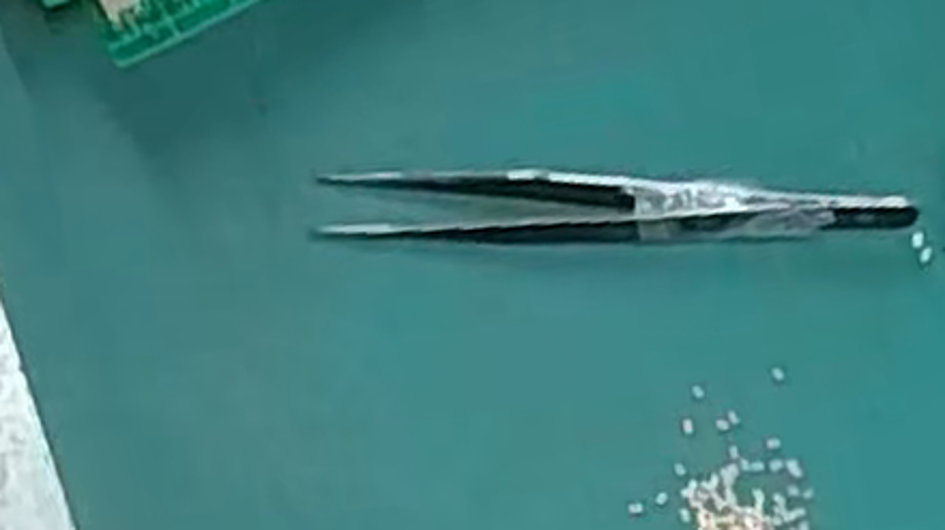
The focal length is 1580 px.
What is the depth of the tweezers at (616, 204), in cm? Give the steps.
Edge pixels: (317, 227), (918, 223)
Physical size parallel to the image plane ≈ 11.9 cm
Apparent size = √((918 − 317)² + (227 − 223)²) = 601 px
Depth = focal length × physical size ÷ apparent size = 1580 × 11.9 ÷ 601 = 31.3 cm
